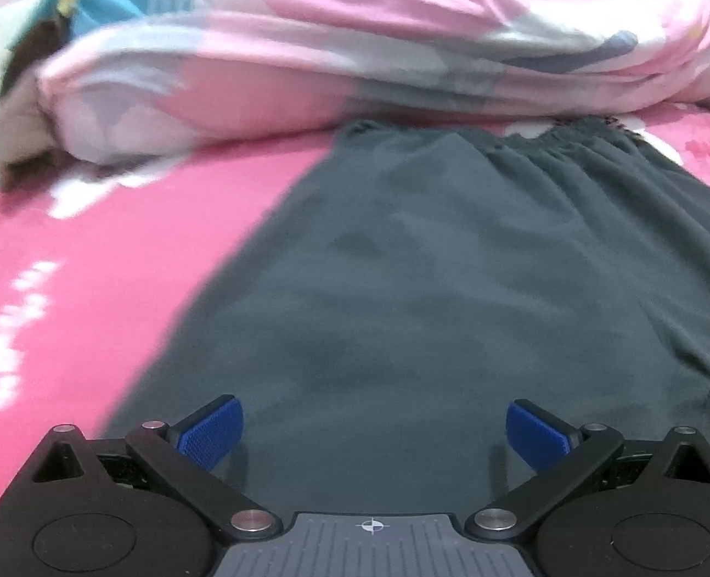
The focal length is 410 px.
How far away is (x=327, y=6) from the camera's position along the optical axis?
0.324 metres

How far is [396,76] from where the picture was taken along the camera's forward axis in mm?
369

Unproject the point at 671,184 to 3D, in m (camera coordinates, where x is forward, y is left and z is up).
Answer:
(0.285, -0.286, 0.099)

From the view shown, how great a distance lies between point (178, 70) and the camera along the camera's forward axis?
355 mm

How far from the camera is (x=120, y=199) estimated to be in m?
0.378

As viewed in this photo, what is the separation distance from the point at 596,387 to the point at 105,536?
0.193m

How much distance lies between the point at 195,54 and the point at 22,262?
0.269 meters

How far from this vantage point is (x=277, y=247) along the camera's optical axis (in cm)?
26.1

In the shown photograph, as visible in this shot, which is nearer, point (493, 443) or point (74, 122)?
point (493, 443)

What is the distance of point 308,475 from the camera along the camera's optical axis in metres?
0.154

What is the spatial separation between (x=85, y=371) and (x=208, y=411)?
0.143 meters

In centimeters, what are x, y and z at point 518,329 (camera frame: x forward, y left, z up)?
(19.5, -8.1, -2.0)

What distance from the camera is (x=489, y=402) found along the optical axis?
0.169m

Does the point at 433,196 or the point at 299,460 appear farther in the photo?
the point at 433,196

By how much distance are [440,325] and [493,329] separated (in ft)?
0.088

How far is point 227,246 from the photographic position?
11.25 inches

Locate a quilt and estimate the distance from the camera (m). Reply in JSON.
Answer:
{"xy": [373, 43], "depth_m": 0.347}

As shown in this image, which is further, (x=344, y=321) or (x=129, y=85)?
(x=129, y=85)

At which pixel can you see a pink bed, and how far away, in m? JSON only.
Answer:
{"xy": [71, 284], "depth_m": 0.272}
